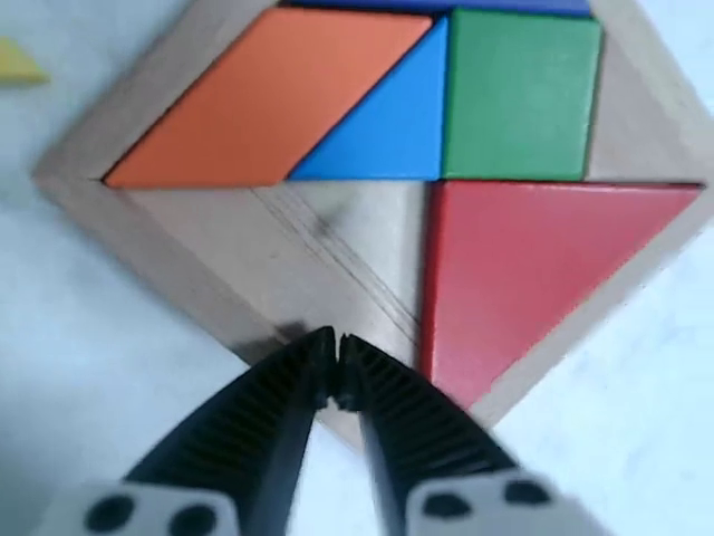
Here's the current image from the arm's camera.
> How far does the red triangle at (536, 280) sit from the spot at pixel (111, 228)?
My estimate is 108 millimetres.
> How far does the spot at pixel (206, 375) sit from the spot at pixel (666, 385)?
My estimate is 135 millimetres.
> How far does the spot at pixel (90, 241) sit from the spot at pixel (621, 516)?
My estimate is 182 millimetres.
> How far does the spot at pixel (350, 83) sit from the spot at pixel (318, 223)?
My estimate is 35 millimetres.
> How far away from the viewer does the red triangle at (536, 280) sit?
It's 139 millimetres away.
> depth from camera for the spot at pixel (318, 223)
That's 128 millimetres.
